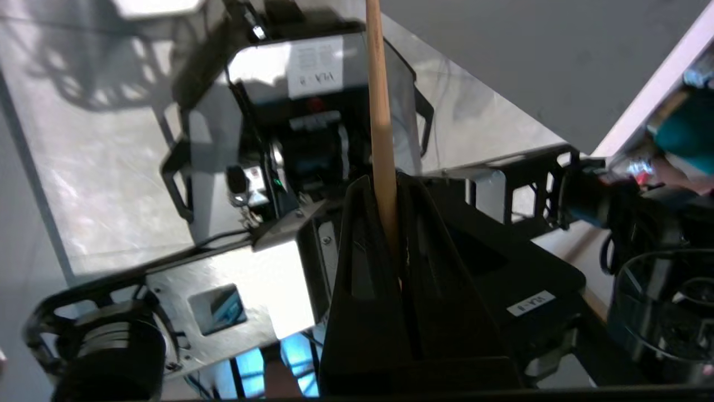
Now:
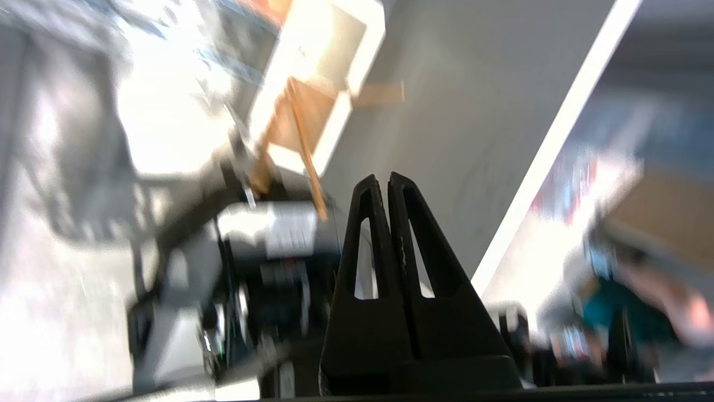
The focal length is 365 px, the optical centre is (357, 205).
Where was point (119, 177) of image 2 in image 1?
[113, 32]
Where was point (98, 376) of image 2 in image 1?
[165, 235]
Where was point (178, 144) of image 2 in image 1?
out of view
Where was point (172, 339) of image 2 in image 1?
[212, 195]
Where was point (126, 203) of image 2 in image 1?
[129, 61]
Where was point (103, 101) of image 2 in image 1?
out of view
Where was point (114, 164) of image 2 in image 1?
[98, 12]
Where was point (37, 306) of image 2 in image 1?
[86, 179]
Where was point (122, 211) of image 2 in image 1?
[129, 71]
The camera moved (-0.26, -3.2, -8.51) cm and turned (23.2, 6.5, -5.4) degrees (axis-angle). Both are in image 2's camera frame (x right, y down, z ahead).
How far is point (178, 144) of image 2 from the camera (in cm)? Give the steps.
In image 1: out of view, so can't triangulate
Estimated depth ≈ 83.8 cm
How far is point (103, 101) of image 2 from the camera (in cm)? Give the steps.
In image 1: out of view, so can't triangulate
Estimated depth ≈ 76.0 cm
